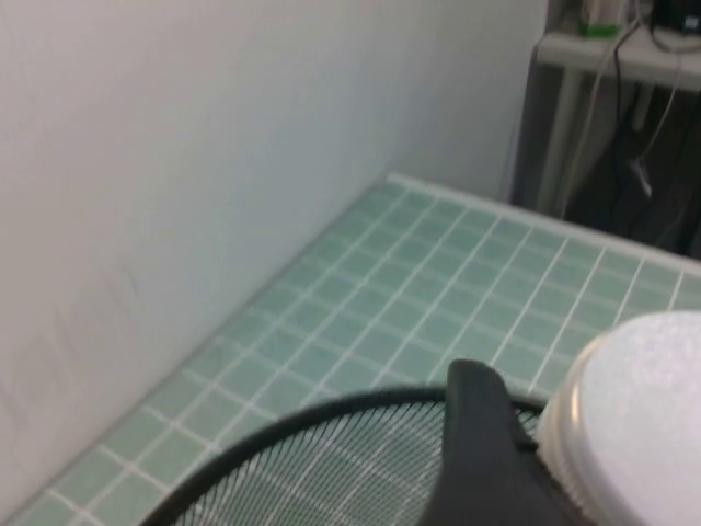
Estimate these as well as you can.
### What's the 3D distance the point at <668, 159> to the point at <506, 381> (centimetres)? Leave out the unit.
199.6

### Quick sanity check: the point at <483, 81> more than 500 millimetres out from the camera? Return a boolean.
true

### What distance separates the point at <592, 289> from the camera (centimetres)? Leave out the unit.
67.2

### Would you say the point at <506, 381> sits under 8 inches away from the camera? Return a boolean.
true

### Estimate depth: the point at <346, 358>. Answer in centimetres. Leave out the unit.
61.4

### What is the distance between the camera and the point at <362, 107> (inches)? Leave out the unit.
29.8

